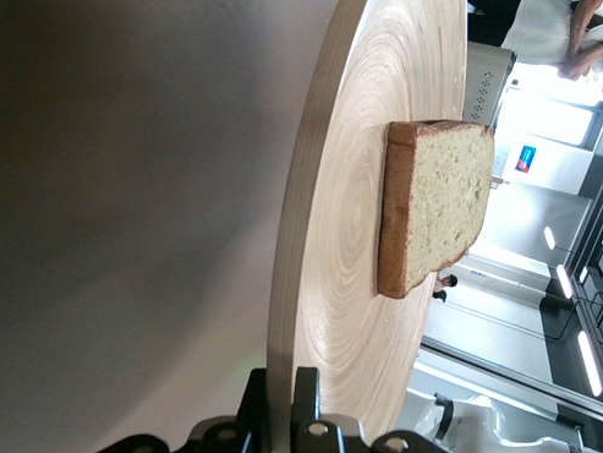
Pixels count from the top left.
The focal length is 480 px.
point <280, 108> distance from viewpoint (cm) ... 40.5
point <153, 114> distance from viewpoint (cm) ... 25.5
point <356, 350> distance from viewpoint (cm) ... 26.7
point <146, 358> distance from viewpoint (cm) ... 32.7
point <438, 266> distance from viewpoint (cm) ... 29.6
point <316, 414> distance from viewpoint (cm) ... 13.2
